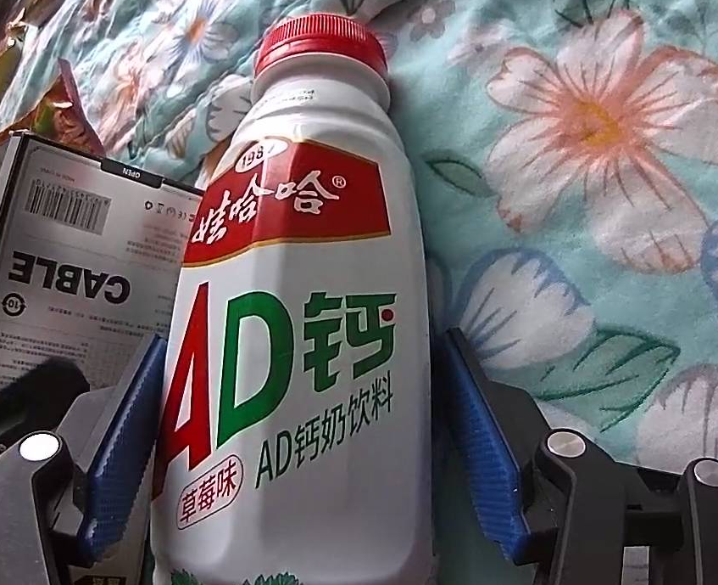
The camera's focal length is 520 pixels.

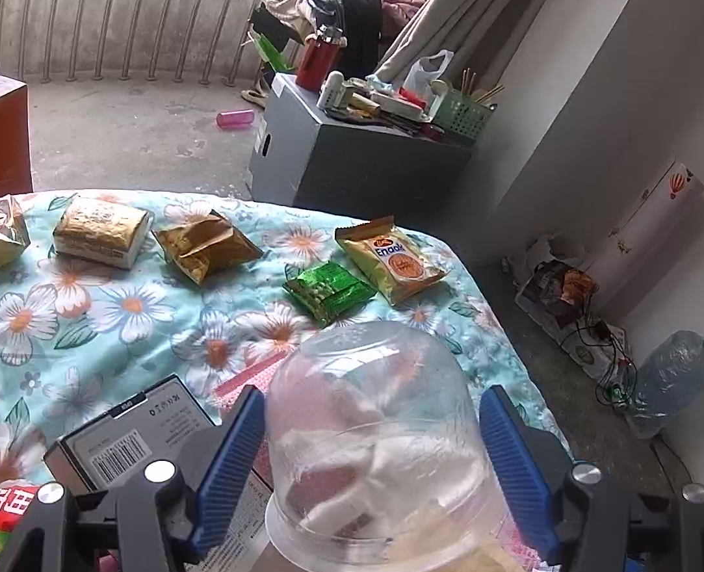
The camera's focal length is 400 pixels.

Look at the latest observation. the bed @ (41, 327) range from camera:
21.3 cm
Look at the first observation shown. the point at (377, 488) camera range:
9.0 cm
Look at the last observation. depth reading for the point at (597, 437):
104.9 cm
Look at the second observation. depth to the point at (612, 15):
77.8 cm
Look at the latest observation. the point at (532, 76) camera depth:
106.3 cm
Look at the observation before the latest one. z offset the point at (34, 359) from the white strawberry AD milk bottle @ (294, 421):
5.8 cm
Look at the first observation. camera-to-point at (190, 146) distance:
19.5 cm
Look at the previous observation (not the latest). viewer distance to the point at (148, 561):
18.1 cm
